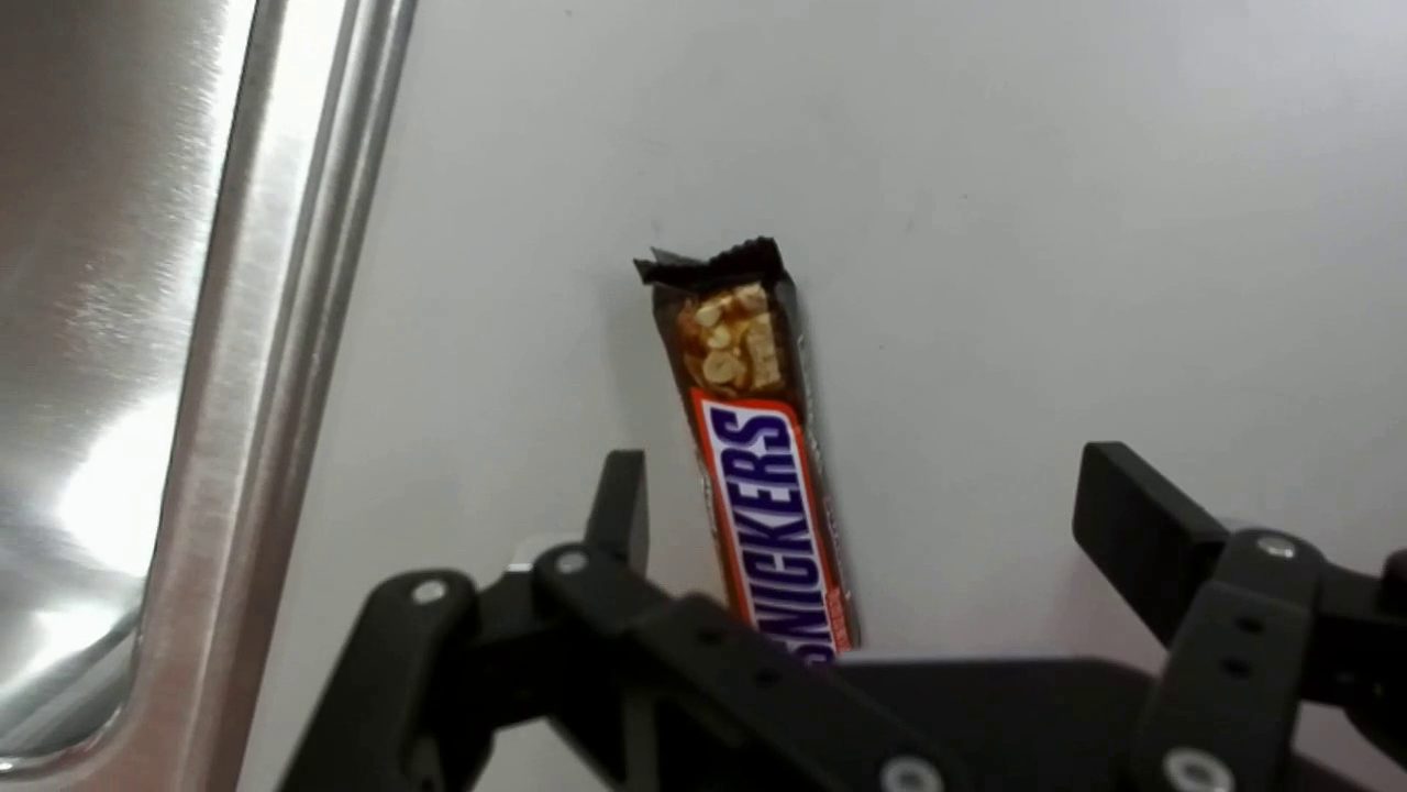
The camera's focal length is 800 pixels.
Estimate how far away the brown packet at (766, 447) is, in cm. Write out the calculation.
Physical span ≈ 2.8 cm
Endpoints: (701, 466), (813, 435)
Span in pixels = √((813 - 701)² + (466 - 435)²) = 116 px
Depth = focal length × physical span / span in pixels = 800 × 2.8 / 116 = 19.3 cm
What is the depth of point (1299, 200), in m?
0.198
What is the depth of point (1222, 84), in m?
0.191
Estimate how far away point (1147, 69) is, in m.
0.190
